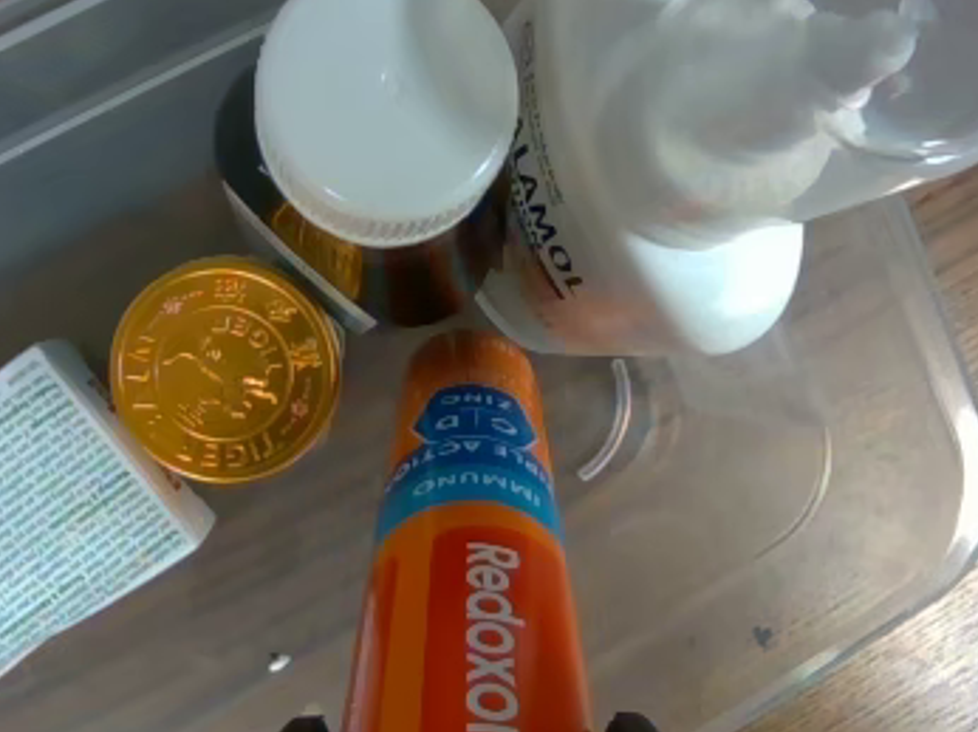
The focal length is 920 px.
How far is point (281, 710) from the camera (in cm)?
22.6
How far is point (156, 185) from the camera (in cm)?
20.7
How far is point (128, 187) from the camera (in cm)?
20.6
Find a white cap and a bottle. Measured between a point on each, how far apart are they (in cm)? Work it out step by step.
White cap: at (383, 72), depth ≈ 10.0 cm
Bottle: at (761, 86), depth ≈ 9.2 cm
Gap across the image ≈ 3.9 cm
Depth gap = 10.0 - 9.2 = 0.8 cm
Straight-line distance = √(gap across the image² + depth gap²) = √(3.9² + 0.8²) = 4.0 cm
